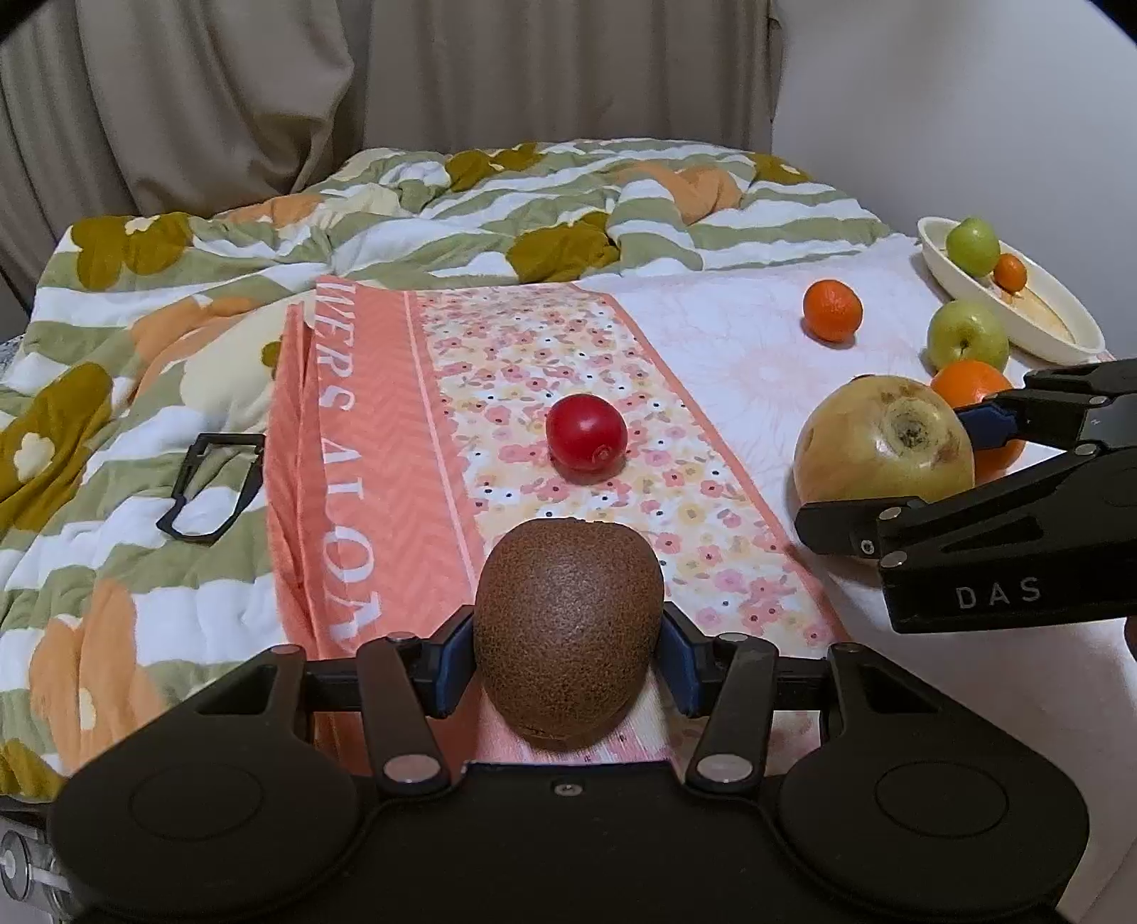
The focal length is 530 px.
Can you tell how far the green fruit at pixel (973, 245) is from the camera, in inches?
12.4 in
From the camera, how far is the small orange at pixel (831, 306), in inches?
10.1 in
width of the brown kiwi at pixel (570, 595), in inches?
1.9 in
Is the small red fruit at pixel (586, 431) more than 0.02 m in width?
yes
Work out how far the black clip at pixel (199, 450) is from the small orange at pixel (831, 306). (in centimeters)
59.9 cm
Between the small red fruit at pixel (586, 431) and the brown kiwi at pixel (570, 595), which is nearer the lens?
the brown kiwi
